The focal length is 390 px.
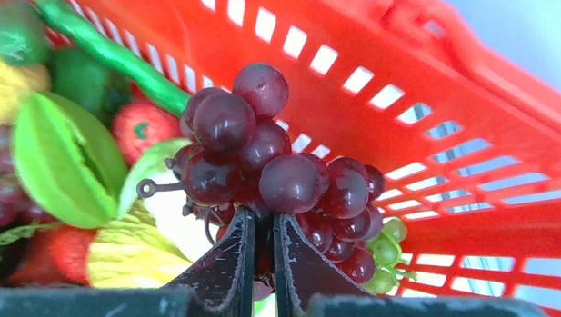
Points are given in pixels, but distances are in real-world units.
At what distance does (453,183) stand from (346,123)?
7.0 cm

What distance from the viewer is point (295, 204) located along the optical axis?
0.426 feet

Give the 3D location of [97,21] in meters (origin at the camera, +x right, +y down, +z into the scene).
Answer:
(-0.128, -0.096, 0.274)

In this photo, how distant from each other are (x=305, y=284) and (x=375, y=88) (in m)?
0.13

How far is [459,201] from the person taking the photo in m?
0.24

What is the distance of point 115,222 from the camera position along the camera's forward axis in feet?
0.89

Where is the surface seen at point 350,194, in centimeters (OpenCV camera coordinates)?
(2.7, 1.4, 15.3)

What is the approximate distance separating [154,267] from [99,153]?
86mm

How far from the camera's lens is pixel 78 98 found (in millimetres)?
285

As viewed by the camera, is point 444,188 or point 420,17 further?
point 444,188

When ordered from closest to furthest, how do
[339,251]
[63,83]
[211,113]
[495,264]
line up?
[211,113] < [339,251] < [495,264] < [63,83]

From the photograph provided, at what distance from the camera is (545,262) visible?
0.20 m

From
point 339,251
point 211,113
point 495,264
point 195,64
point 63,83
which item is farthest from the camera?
point 63,83

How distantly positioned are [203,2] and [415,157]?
139 millimetres

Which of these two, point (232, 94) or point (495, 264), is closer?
point (232, 94)

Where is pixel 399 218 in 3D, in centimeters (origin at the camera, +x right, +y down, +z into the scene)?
(9.5, 4.8, 31.3)

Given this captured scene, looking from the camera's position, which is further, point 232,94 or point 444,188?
point 444,188

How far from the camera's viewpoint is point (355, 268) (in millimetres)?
175

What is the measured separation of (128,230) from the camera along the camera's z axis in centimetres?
27.2

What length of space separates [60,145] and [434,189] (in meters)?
0.24

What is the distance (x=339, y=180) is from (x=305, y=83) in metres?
0.07

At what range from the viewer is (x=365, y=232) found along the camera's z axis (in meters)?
0.17

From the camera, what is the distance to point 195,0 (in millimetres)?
194
